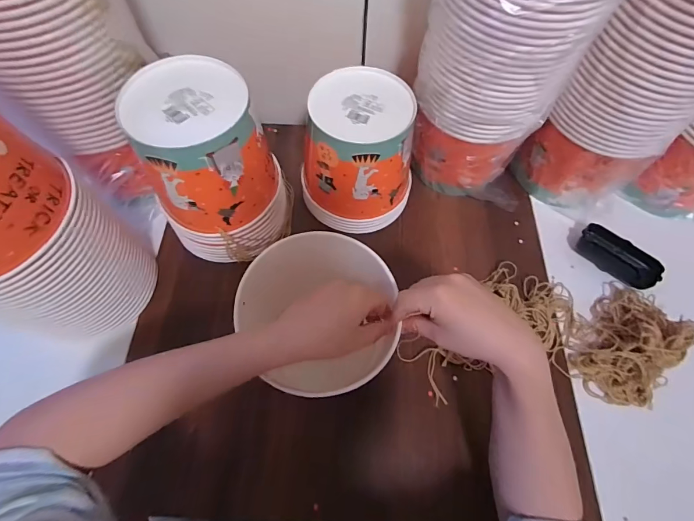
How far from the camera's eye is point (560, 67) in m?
0.375

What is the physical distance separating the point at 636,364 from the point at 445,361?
0.222m

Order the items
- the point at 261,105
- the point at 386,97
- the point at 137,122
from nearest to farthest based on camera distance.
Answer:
the point at 137,122
the point at 386,97
the point at 261,105

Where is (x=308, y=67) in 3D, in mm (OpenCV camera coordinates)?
(-65, -323, 620)

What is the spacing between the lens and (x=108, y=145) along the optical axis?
43.5 cm

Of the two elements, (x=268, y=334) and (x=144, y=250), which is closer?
(x=268, y=334)

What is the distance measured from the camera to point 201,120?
0.371 meters

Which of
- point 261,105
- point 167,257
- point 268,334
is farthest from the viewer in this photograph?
point 261,105

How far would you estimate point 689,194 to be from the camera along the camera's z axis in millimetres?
519

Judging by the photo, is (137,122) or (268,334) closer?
(268,334)

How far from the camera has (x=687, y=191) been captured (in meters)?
0.518

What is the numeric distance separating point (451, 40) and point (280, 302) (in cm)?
32.4

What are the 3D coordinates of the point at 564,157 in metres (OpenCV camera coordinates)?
(0.291, -0.138, 0.495)

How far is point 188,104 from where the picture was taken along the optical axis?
1.261ft

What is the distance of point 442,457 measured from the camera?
41.9cm

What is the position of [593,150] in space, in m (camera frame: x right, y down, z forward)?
(0.306, -0.136, 0.459)

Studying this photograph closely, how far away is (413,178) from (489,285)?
200mm

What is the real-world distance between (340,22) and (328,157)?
29.5 centimetres

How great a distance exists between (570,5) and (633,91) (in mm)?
144

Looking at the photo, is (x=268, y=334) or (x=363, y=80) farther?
(x=363, y=80)

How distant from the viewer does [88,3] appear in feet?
1.121

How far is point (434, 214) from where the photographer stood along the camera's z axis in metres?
0.567

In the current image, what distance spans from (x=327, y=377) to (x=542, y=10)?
0.414 meters
